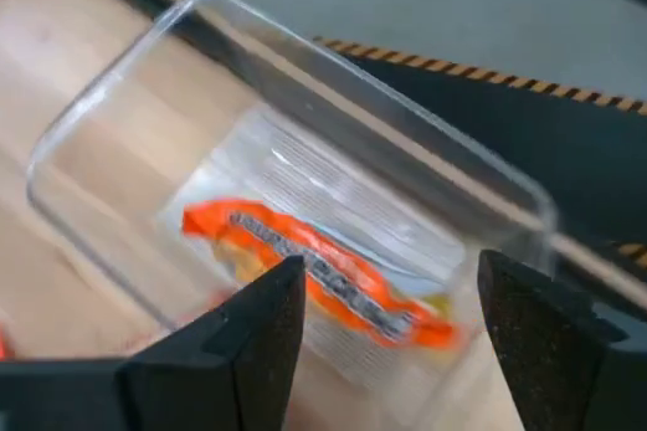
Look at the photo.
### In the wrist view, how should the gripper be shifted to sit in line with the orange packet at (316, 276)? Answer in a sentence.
The lateral and vertical move bringing the gripper in line with the orange packet at (316, 276) is 0.034 m left and 0.085 m down.

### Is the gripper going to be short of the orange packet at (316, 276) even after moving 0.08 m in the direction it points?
Yes

